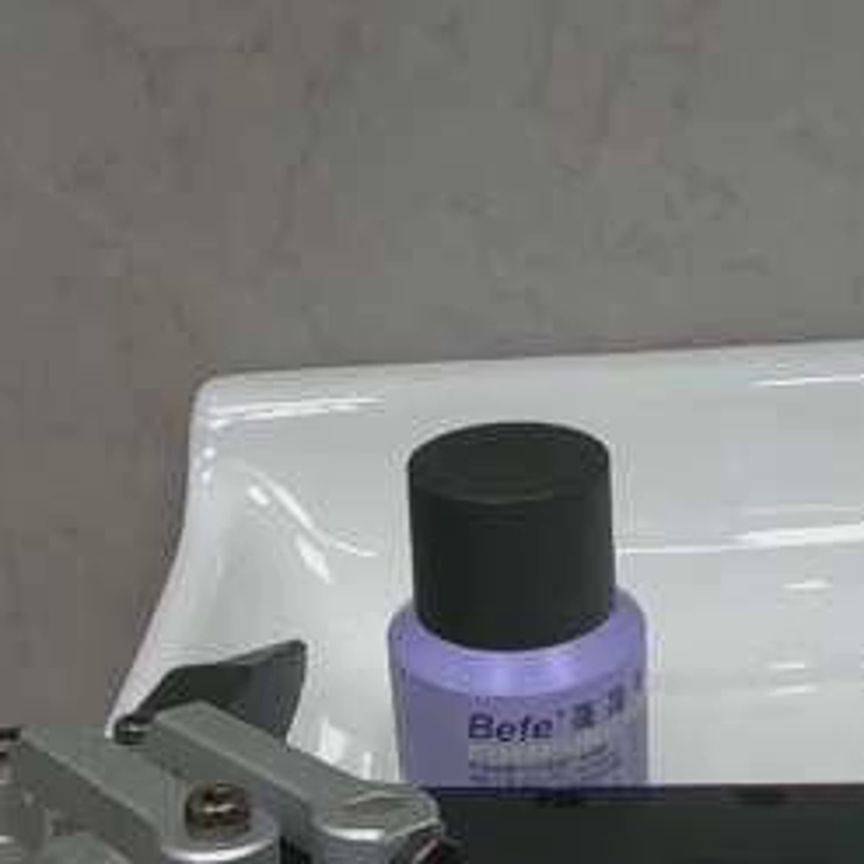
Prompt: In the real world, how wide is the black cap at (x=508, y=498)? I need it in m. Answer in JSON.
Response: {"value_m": 0.032}

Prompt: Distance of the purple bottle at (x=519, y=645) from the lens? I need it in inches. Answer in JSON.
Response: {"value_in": 8.7}

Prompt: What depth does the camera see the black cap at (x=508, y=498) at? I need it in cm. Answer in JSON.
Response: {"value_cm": 21.9}

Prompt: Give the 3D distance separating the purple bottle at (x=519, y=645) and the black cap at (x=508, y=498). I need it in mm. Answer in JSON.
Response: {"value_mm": 24}

